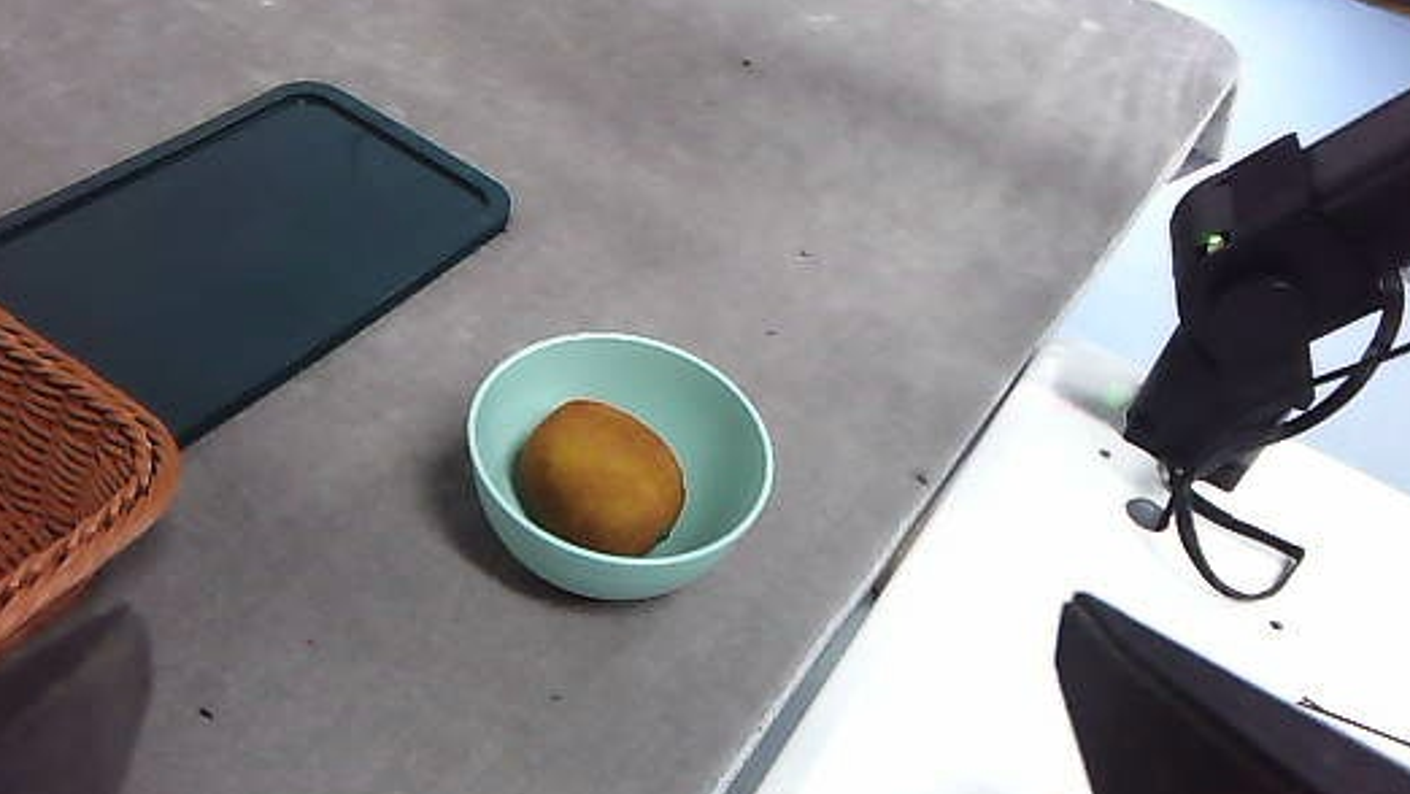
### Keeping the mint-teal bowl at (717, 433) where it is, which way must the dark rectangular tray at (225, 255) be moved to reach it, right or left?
right

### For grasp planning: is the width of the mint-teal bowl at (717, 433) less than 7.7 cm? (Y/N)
N

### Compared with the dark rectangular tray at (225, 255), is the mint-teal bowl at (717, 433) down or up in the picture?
down

